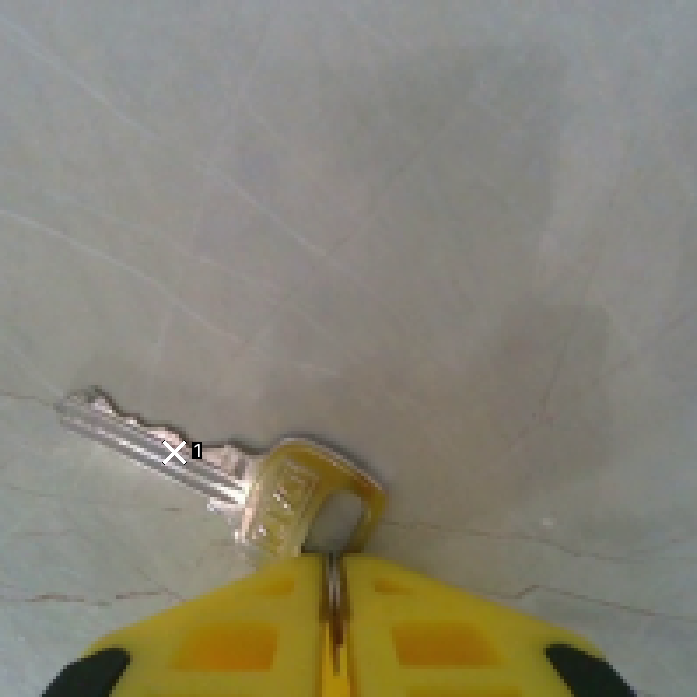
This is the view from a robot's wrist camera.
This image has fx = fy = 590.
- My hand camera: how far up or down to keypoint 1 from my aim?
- Up: 18 mm.
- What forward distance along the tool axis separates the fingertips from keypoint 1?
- 10 mm.
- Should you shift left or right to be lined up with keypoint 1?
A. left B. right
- A.
